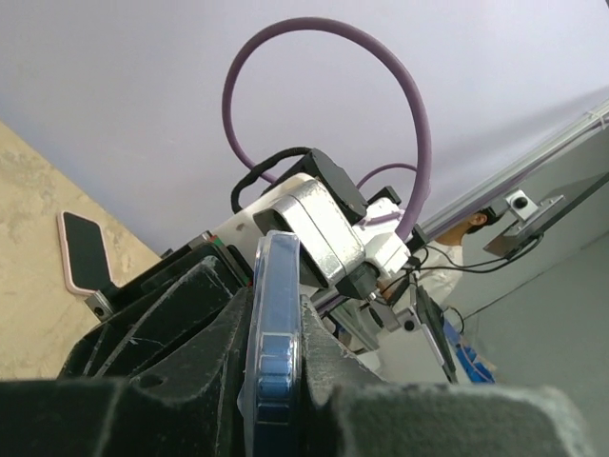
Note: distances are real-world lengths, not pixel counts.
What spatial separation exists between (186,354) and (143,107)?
0.700 meters

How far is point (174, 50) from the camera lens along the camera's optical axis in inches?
26.02

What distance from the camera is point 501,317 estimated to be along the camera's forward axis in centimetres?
298.1

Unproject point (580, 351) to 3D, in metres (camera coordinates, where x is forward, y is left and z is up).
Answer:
(2.536, -1.713, -0.764)

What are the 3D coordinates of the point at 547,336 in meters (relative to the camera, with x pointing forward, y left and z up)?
(2.705, -1.606, -0.714)

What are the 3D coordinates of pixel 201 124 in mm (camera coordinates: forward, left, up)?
(723, 184, 185)

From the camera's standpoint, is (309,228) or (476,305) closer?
(309,228)

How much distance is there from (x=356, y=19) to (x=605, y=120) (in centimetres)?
50.3

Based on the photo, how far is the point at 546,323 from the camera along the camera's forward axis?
2767mm

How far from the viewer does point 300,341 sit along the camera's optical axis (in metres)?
0.095

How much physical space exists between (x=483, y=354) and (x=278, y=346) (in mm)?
3177

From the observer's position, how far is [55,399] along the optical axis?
0.033 meters

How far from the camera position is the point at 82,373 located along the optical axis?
0.199 meters

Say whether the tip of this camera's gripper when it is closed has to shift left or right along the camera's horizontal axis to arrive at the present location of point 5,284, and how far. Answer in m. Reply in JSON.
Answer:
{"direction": "left", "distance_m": 0.359}

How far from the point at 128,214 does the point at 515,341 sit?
9.225 ft

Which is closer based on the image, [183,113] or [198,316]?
[198,316]

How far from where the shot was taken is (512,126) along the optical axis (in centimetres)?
79.4

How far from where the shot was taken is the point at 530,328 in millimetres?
2802

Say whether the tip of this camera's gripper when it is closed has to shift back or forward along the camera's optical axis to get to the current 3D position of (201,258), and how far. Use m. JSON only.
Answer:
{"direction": "forward", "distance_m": 0.044}

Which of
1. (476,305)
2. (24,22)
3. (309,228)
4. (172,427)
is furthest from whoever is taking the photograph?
(476,305)

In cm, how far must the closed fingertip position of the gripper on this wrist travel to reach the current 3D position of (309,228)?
3.3

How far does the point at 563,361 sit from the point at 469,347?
22.26 inches

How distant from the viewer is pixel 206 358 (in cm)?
8.5

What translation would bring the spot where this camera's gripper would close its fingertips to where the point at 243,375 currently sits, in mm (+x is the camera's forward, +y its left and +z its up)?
(-52, 4, -9)

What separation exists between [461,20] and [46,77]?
0.695m

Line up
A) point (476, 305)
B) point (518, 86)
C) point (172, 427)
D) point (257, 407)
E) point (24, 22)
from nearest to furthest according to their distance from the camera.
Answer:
point (172, 427), point (257, 407), point (24, 22), point (518, 86), point (476, 305)

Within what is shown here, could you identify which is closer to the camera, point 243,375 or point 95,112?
point 243,375
